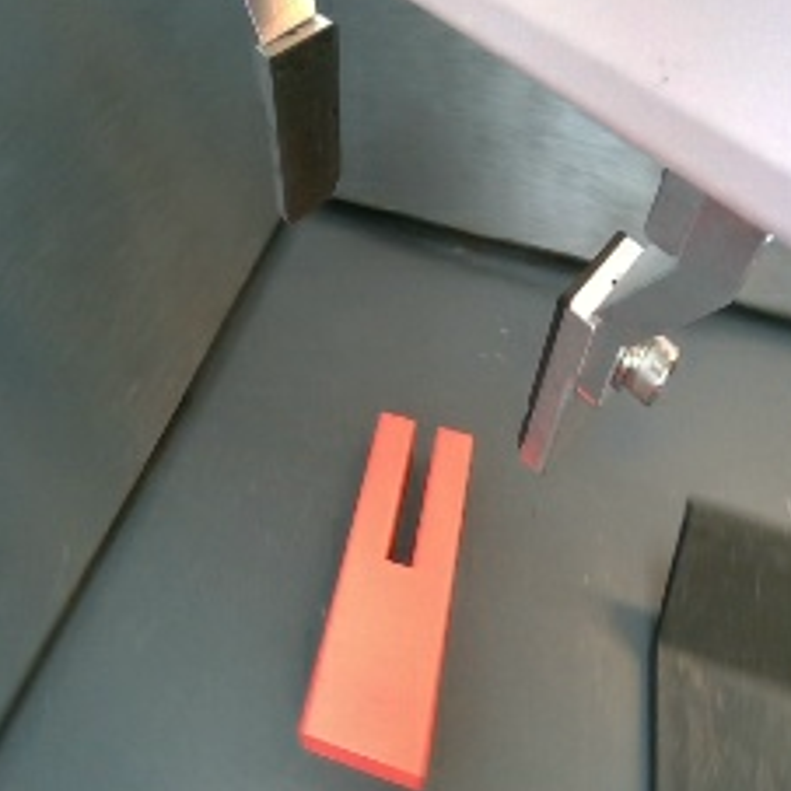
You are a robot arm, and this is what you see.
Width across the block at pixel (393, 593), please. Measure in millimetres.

For the block at pixel (393, 593), the width is 40 millimetres.

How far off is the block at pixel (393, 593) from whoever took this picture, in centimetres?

The distance from the camera to the block at pixel (393, 593) is 19.3 centimetres.

